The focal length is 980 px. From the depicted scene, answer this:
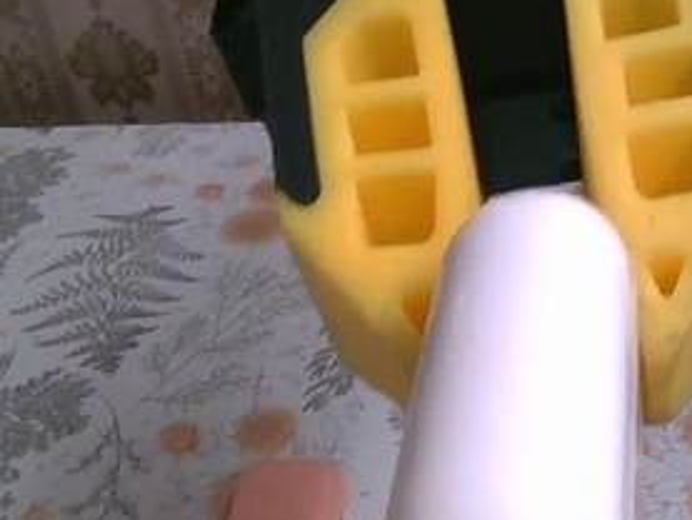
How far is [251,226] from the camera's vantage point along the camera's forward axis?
23.66 inches

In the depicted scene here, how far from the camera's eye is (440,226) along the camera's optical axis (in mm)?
123

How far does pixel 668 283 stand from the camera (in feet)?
0.384

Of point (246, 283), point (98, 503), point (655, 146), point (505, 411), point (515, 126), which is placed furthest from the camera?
point (246, 283)

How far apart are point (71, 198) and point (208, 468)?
0.910 ft

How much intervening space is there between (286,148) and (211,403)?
35.6 centimetres

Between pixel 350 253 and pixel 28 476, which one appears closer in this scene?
pixel 350 253

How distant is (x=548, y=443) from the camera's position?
81mm

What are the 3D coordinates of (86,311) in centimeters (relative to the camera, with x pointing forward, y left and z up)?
(55.2, 13.7, -2.9)

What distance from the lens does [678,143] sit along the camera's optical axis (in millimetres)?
122

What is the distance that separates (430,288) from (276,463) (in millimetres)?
301

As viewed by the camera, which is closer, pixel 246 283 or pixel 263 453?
pixel 263 453

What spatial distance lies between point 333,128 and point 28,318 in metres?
0.457

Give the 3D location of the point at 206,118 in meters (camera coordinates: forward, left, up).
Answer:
(0.789, 0.105, 0.108)

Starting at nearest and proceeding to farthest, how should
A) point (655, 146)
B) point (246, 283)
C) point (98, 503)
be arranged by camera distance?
1. point (655, 146)
2. point (98, 503)
3. point (246, 283)

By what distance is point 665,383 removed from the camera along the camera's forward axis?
0.113m

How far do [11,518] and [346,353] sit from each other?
347mm

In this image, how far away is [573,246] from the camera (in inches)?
3.94

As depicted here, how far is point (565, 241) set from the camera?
10.0cm

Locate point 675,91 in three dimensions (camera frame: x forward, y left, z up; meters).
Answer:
(0.129, -0.045, 0.023)

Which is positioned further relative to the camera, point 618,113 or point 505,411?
point 618,113

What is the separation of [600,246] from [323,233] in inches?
1.52

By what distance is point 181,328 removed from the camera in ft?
1.729
